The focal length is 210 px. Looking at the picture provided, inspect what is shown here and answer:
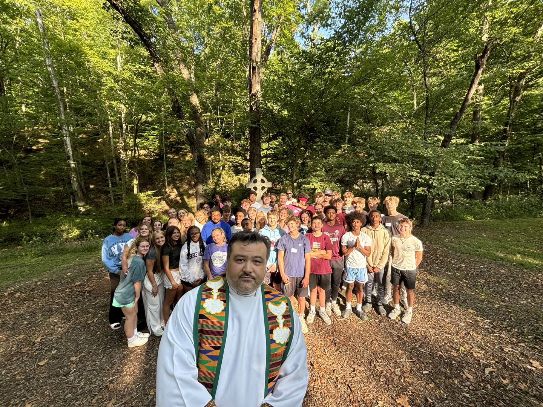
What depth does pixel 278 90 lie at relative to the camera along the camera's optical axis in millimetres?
9633

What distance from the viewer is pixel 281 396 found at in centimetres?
141

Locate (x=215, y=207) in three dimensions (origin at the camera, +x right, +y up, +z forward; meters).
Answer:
(-1.27, -0.10, 4.71)

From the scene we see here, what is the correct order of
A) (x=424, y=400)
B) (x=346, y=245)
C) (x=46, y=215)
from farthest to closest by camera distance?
(x=46, y=215)
(x=346, y=245)
(x=424, y=400)

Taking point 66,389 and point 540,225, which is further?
point 540,225

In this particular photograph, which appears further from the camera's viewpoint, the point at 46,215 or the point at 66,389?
the point at 46,215

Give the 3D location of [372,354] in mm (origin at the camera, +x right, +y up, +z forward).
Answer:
(1543, -2311, 3191)

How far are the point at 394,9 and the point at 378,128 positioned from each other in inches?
187

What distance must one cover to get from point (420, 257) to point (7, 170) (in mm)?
17755

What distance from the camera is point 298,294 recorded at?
12.5 ft

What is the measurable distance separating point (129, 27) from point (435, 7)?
11794 mm

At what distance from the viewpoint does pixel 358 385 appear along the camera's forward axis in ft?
8.91

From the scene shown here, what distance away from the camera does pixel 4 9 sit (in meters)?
9.11

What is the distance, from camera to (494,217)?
468 inches

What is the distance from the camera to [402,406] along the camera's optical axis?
2473 mm

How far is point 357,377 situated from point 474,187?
32.7 feet

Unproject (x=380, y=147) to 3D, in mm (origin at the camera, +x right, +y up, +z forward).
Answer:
(4686, 2412, 8984)

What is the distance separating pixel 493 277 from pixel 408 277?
12.5ft

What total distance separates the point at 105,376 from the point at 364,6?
12.2 meters

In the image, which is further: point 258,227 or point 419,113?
point 419,113

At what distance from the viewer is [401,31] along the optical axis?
8.88 m

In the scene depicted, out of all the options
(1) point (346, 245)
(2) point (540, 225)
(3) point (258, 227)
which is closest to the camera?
(1) point (346, 245)

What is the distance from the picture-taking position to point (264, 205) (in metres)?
6.00
